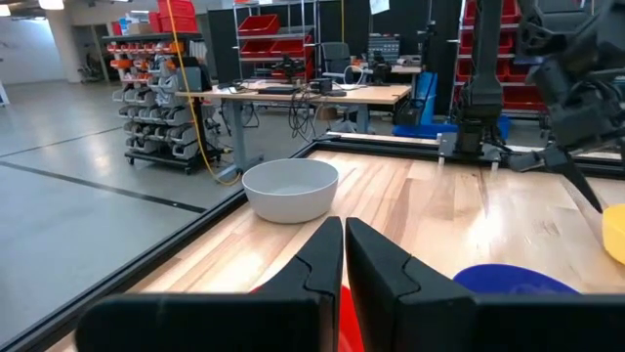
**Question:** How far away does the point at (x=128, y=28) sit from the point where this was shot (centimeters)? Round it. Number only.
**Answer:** 309

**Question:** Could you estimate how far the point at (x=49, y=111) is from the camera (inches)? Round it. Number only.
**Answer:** 207

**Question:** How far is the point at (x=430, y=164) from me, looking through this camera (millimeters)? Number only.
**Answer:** 699

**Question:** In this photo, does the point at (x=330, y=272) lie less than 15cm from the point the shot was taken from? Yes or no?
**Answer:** yes

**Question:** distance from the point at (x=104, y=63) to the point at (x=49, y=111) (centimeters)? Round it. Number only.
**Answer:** 124

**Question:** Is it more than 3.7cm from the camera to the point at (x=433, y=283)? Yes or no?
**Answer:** yes

